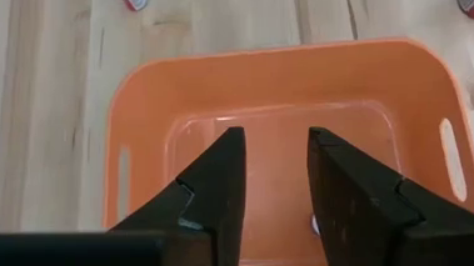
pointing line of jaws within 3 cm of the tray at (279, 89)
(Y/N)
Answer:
N
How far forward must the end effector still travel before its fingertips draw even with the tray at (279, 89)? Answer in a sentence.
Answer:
The axial distance from the jaws to the tray at (279, 89) is 17.2 cm.
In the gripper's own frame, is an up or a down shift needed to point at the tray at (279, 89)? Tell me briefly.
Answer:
It's down.
